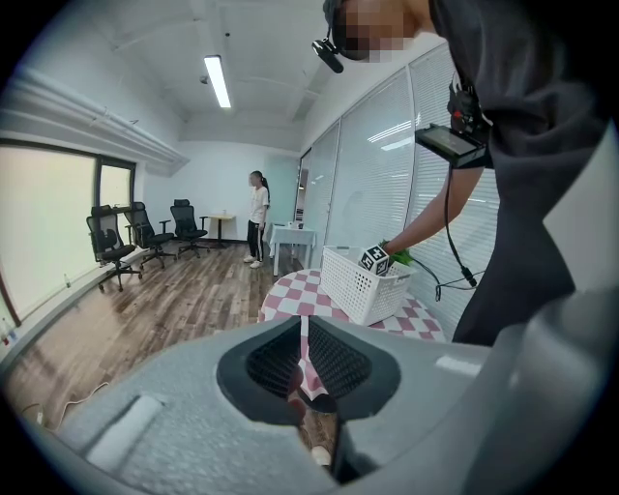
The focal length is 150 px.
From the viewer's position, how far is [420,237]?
37.6cm

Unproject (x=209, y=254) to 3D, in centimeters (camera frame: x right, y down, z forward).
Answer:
(-200.6, 19.1, 265.0)

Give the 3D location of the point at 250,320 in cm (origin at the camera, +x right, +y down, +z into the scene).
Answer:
(-57.1, 74.2, 129.4)

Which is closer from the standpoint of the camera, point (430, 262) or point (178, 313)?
point (430, 262)

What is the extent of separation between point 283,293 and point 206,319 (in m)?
1.131

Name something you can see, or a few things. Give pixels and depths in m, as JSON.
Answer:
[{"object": "table", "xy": [289, 296], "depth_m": 0.618}, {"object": "person", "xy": [256, 218], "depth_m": 2.437}]

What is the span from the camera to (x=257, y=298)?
1.665 m

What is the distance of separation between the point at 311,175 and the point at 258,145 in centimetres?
178.8

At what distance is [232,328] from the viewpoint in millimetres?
1150

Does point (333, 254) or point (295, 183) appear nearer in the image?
point (333, 254)

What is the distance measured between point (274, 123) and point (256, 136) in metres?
0.585

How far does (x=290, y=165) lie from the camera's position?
135.61 inches

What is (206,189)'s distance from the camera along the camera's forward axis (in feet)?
9.742

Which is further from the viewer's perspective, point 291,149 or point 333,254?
point 291,149

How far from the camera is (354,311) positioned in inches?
19.37

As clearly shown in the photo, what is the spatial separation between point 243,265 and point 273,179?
87.47 inches

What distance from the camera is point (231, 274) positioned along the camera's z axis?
2107mm

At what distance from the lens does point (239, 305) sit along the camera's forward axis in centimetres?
146.4
